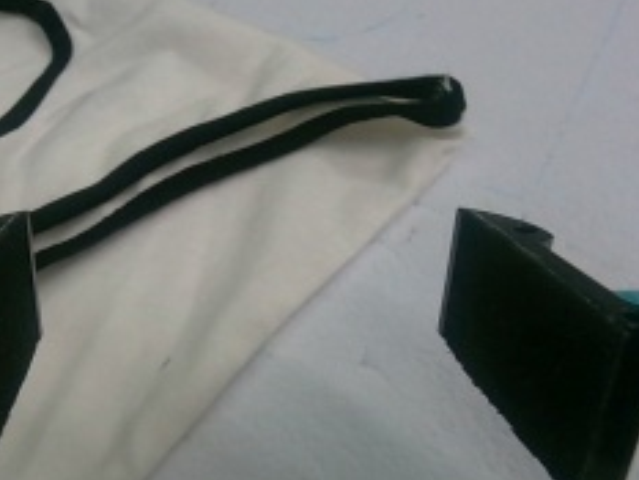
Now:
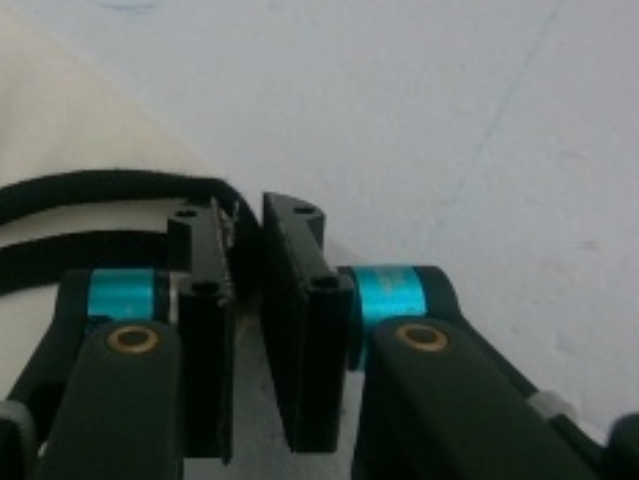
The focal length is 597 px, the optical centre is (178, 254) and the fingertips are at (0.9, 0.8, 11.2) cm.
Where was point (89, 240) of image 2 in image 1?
[335, 115]
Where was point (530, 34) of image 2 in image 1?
[594, 46]
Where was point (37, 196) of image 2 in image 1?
[304, 98]
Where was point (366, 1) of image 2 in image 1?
[480, 34]
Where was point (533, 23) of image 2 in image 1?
[594, 41]
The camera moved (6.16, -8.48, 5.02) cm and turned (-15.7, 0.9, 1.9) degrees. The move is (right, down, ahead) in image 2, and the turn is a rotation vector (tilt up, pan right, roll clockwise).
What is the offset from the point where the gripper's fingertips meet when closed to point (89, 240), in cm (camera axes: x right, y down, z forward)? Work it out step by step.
Same point in image 1: (335, 115)
Lens distortion: small
Without the rotation = (335, 115) rotated by (15.7, -0.9, -1.9) degrees = (334, -79)
Parallax in y = -79 - 240 = -319 px
Pixels from centre = -79 - 254 = -333 px
Depth = (focal length · move down - pixels from centre · move ahead) / parallax = (597 · (-8.48) - (-333) · 5.02) / (-319) = (-5062.56 - (-1671.66)) / (-319) = -3390.9 / (-319) = 10.6 cm
Right of the camera = (x - centre x) · depth / focal length = (89 - 178) · 10.6 / 597 = -1.6 cm
Down from the camera = (y - centre y) · depth / focal length = (240 - 254) · 10.6 / 597 = -0.2 cm
From the fingertips = (right, down, depth) - fingertips = (-1.6, -0.2, 10.6) - (0.9, 0.8, 11.2) = (-2.5, -1.0, -0.6) cm
Would the fingertips close on that exact spot? maybe
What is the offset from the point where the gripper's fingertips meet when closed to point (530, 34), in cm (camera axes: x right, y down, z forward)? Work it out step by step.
Same point in image 1: (594, 46)
Lens distortion: small
Without the rotation = (594, 46) rotated by (15.7, -0.9, -1.9) degrees = (632, -175)
Parallax in y = -175 - 34 = -209 px
Pixels from centre = -175 - 254 = -429 px
Depth = (focal length · move down - pixels from centre · move ahead) / parallax = (597 · (-8.48) - (-429) · 5.02) / (-209) = (-5062.56 - (-2153.58)) / (-209) = -2908.98 / (-209) = 13.9 cm
Right of the camera = (x - centre x) · depth / focal length = (530 - 178) · 13.9 / 597 = 8.2 cm
Down from the camera = (y - centre y) · depth / focal length = (34 - 254) · 13.9 / 597 = -5.1 cm
From the fingertips = (right, down, depth) - fingertips = (8.2, -5.1, 13.9) - (0.9, 0.8, 11.2) = (7.3, -5.9, 2.7) cm
Would the fingertips close on that exact spot? no
